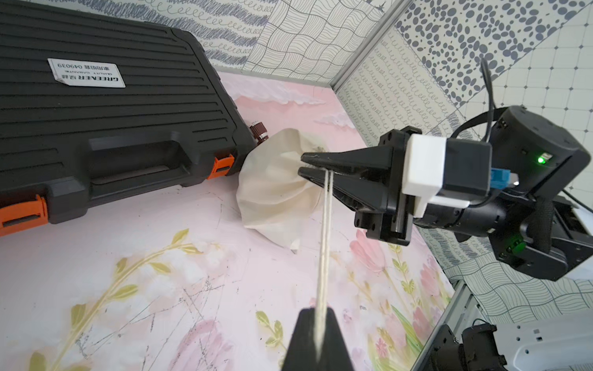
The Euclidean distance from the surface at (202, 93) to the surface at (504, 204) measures 44.6 cm.
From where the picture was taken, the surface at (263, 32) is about 63.3 cm away.
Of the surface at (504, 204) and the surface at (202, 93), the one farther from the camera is the surface at (202, 93).
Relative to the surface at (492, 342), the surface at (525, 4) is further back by 11.8 cm.
